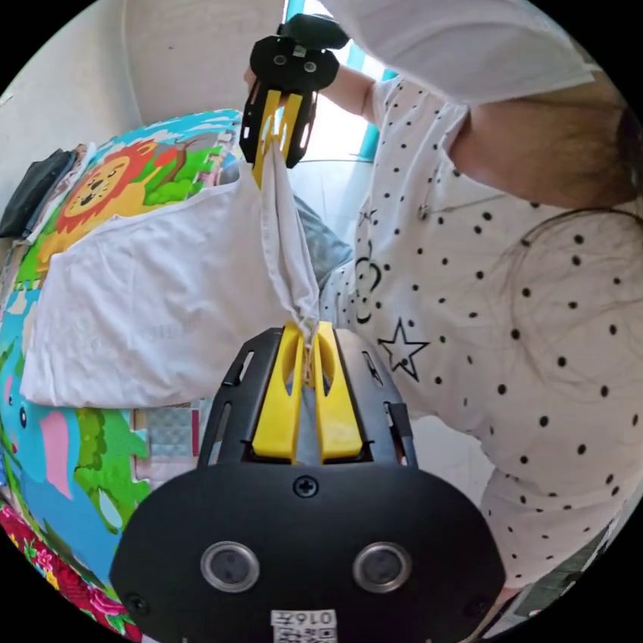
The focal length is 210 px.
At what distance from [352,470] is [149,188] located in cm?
63.5

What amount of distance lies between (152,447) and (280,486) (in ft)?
1.18

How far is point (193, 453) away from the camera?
293 mm

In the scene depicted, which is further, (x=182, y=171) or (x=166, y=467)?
(x=182, y=171)

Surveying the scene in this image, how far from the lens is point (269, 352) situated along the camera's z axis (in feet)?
0.31

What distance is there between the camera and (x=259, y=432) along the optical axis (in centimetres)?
6.4

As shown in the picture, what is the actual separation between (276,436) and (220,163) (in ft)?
1.99

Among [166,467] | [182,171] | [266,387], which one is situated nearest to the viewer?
[266,387]

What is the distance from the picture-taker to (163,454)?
24.7 cm

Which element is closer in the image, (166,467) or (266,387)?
(266,387)

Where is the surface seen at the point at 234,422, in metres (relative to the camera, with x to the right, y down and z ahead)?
(-0.030, 0.035, 0.065)

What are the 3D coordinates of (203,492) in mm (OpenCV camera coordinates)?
(-31, 45, 40)

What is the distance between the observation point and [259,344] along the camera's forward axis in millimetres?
99

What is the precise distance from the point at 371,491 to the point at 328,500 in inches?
0.45

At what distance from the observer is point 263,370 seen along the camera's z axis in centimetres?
8.6

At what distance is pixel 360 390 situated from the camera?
0.08 m

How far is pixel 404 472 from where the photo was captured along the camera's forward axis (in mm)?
49

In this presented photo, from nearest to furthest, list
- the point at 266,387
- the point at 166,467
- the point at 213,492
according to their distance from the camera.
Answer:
the point at 213,492 → the point at 266,387 → the point at 166,467

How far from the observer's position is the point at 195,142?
0.42 m

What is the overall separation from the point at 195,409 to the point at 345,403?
370 millimetres

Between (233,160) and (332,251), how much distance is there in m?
0.37

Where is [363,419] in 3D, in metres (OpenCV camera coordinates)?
(0.015, 0.034, 0.070)

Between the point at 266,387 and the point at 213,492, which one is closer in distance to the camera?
the point at 213,492
